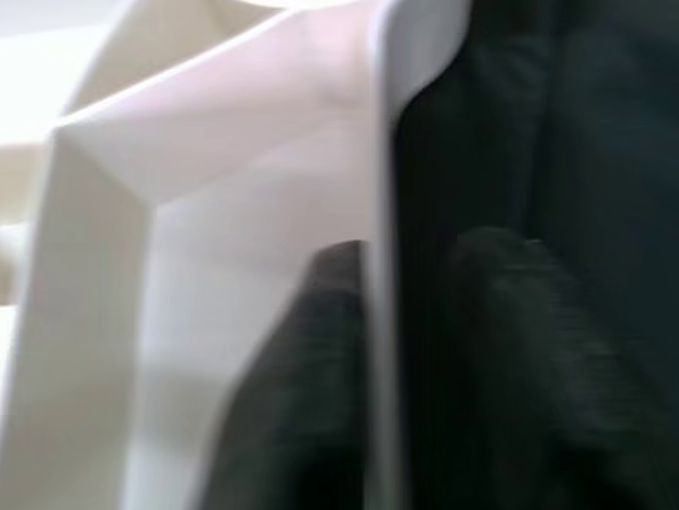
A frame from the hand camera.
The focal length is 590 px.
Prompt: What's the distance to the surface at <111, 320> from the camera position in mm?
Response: about 126 millimetres

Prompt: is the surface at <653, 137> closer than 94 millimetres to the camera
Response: no

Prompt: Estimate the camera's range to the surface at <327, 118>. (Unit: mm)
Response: about 127 millimetres

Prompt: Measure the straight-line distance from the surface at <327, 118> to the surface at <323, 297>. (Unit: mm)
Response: about 63 millimetres

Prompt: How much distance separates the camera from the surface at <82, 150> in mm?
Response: about 123 millimetres

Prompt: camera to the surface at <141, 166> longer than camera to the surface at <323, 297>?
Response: yes

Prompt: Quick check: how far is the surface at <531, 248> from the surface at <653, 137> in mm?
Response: about 63 millimetres

